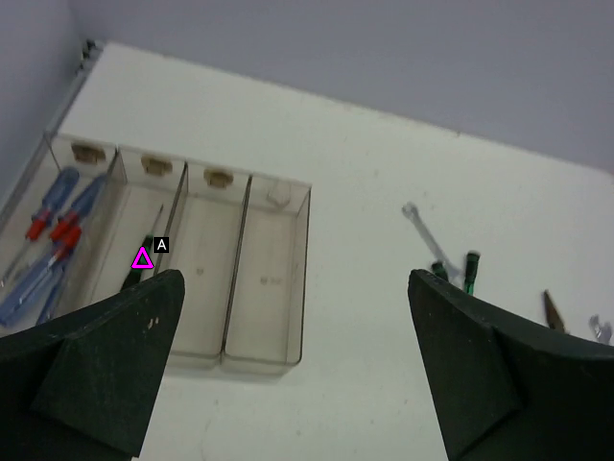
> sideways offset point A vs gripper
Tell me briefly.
About 18.6 cm to the left.
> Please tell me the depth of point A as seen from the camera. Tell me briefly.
About 42.8 cm.
